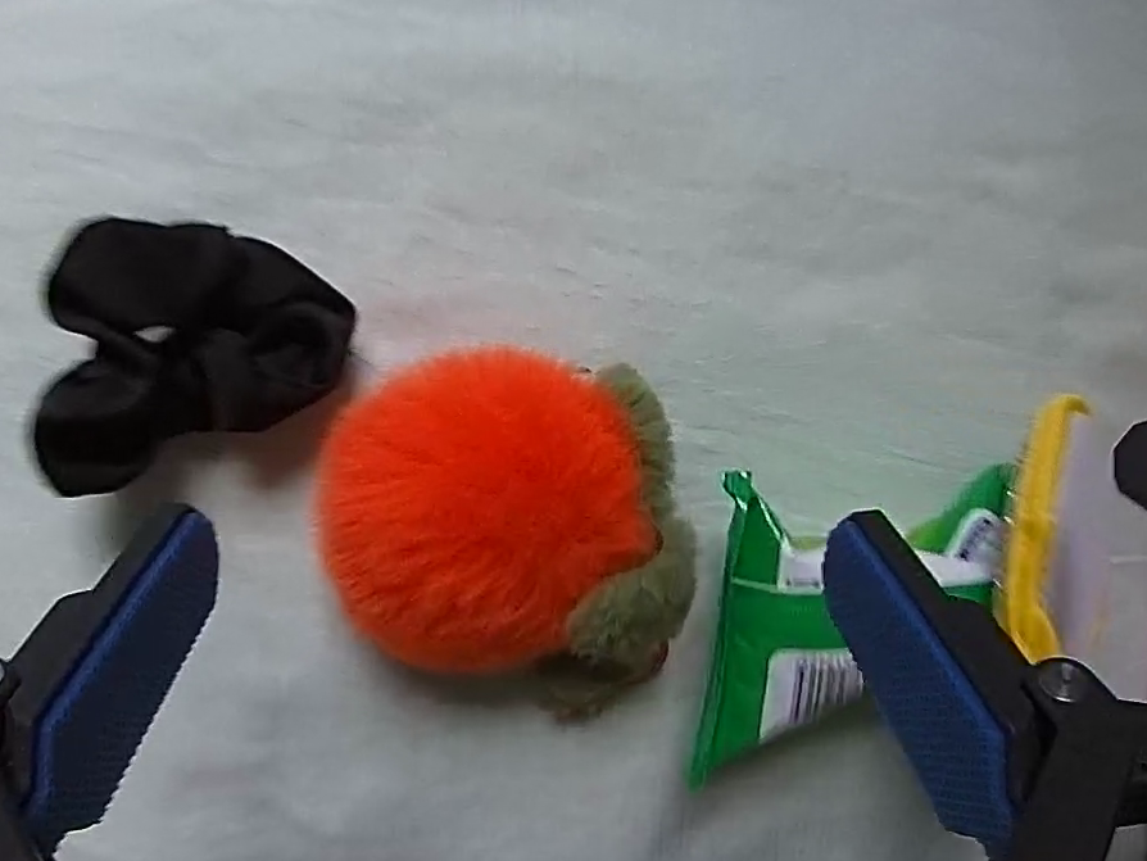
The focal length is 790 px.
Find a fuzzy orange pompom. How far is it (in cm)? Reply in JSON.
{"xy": [484, 488], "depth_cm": 13.7}
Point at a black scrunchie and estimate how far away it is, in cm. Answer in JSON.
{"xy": [213, 331], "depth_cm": 15.7}
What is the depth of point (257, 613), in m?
0.161
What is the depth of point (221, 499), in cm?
16.7
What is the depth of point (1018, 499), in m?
0.147
